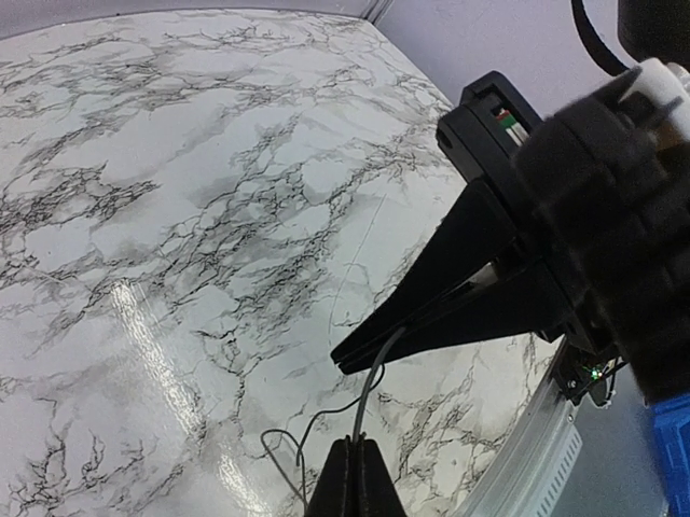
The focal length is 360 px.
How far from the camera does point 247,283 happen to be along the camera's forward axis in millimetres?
280

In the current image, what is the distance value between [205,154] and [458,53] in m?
0.568

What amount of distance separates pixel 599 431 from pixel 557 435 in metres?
0.129

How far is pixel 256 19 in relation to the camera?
474 mm

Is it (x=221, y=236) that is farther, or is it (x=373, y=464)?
(x=221, y=236)

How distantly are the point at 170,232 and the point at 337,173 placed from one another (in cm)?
19.0

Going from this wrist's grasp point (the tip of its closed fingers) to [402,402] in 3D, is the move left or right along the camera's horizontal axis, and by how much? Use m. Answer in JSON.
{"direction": "right", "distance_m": 0.042}

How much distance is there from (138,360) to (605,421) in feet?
1.984

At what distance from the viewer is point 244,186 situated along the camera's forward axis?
32.1 centimetres

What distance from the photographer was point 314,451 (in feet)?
0.793

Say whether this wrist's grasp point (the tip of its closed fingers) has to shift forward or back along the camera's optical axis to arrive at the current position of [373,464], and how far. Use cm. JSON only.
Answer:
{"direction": "back", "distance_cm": 1.7}

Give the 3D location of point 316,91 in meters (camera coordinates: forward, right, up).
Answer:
(0.444, -0.047, 0.232)

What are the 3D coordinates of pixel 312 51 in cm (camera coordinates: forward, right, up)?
(49.3, -6.1, 33.0)

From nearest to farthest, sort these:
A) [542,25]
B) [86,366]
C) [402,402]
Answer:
1. [86,366]
2. [402,402]
3. [542,25]

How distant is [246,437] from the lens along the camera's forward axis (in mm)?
226

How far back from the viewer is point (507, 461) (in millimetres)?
317

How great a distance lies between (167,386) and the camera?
0.709 feet

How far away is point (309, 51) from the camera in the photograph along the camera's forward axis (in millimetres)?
491

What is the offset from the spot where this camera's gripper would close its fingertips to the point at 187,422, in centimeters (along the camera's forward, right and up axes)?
(11.8, -11.1, -5.2)

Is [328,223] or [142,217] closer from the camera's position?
[142,217]

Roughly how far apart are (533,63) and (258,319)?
0.635 m

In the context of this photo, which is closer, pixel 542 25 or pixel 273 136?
pixel 273 136

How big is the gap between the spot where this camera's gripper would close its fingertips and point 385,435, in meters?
0.201

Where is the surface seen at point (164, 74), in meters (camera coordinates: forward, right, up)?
(0.338, -0.213, 0.217)

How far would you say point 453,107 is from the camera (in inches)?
24.58

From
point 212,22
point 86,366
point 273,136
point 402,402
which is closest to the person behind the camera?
point 86,366

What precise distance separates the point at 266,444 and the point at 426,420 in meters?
0.142
